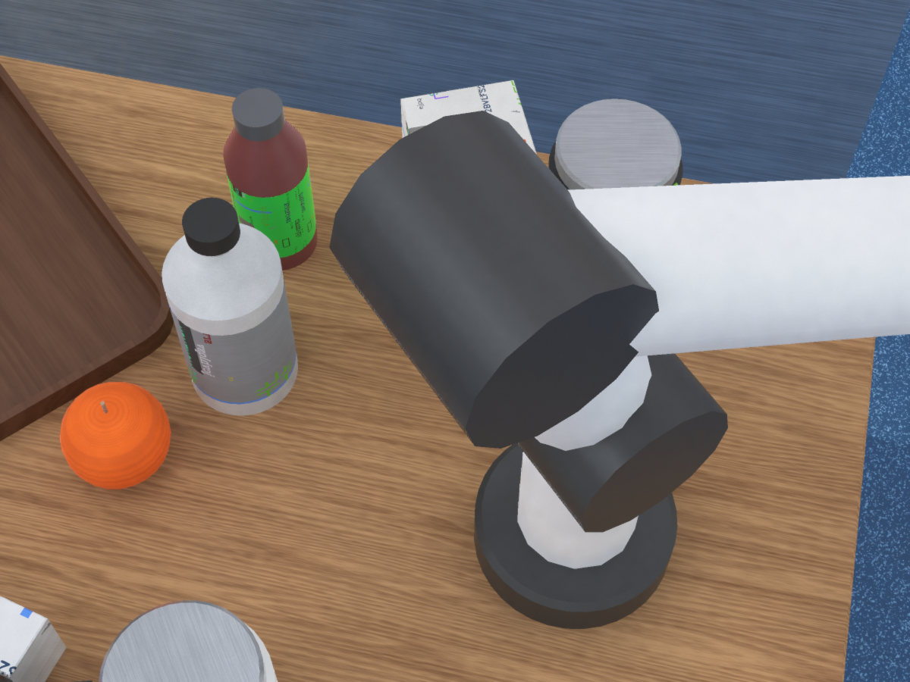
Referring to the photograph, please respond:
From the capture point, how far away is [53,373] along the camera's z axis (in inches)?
36.74

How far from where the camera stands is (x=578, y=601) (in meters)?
0.823

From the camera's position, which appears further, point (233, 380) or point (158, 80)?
point (158, 80)

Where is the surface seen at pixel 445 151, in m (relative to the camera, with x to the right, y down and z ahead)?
(-0.004, -0.070, 0.552)

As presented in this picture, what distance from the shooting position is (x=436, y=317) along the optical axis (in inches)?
21.12

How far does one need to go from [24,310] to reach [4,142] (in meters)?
0.142

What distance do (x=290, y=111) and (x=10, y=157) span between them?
0.638 ft

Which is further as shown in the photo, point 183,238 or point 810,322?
point 183,238

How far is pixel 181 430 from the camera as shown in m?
0.916

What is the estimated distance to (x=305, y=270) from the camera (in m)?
0.978

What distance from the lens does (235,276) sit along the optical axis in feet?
2.682

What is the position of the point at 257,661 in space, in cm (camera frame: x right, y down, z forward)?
(-9.5, 15.5, 71.4)

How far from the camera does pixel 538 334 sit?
1.697 feet

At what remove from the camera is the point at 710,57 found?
49.17 inches

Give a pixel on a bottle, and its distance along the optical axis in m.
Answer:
[271,176], 0.895 m

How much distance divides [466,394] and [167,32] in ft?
3.090

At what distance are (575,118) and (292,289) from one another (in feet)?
0.712

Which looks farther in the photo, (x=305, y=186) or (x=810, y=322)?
(x=305, y=186)
